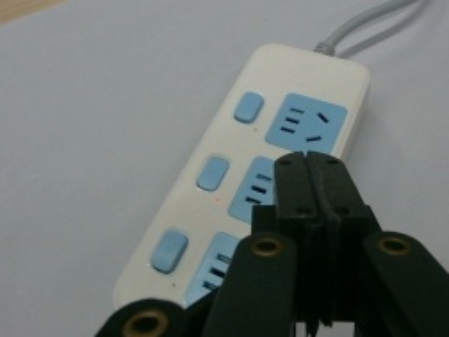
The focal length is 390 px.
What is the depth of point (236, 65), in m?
0.266
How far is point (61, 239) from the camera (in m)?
0.211
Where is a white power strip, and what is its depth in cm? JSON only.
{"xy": [294, 100], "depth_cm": 20.6}
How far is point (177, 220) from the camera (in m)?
0.180
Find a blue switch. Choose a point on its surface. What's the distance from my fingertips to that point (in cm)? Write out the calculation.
Where the fingertips would meet: pixel (307, 182), depth ≈ 11.4 cm
Blue switch: pixel (173, 243), depth ≈ 17.3 cm
Ahead = object depth - fingertip depth = 17.3 - 11.4 = 5.9 cm
Right of the fingertips ≈ -5.5 cm
Down from the fingertips ≈ 3.1 cm
Total distance = sqrt(ahead^2 + right^2 + down^2) = sqrt(5.9^2 + (-5.5)^2 + 3.1^2) = 8.6 cm
